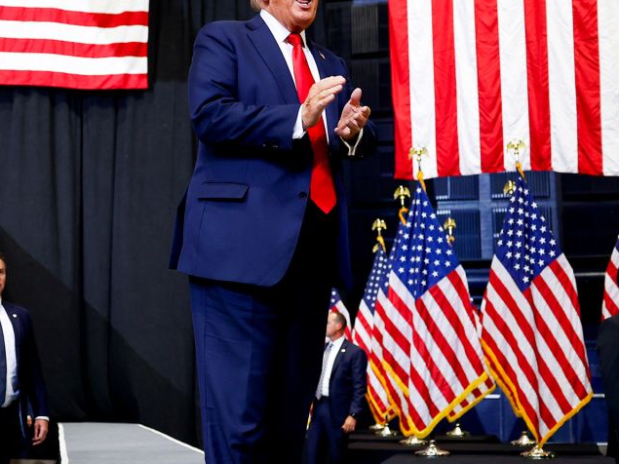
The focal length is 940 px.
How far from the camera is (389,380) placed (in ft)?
30.6

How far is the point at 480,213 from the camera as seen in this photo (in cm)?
1593

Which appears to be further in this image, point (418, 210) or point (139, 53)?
point (139, 53)

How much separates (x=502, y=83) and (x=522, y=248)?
9.67ft

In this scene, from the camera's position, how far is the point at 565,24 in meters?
9.92

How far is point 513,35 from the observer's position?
996 cm

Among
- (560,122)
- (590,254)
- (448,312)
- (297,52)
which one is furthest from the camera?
(590,254)

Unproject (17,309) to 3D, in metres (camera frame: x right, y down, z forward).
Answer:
(-1.41, 0.37, 4.47)

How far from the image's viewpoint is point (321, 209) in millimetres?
2119

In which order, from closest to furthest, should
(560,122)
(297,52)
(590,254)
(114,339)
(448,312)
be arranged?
(297,52) → (448,312) → (560,122) → (114,339) → (590,254)

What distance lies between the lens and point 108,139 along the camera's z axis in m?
11.9

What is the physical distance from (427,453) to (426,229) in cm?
231

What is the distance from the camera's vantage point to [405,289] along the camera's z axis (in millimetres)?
8561

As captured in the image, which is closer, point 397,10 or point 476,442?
point 476,442

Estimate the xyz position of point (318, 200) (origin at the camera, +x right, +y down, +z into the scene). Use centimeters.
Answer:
(2, -7, 211)

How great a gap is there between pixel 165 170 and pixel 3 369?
7691 millimetres

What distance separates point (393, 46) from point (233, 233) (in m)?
8.41

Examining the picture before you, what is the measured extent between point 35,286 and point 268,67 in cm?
983

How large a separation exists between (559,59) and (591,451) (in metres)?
4.40

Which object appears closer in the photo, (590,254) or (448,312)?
(448,312)

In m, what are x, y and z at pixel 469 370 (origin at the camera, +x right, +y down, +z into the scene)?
(1.32, 1.15, 7.86)

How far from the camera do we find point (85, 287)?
11.6m

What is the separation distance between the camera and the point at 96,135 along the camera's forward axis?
39.0 ft
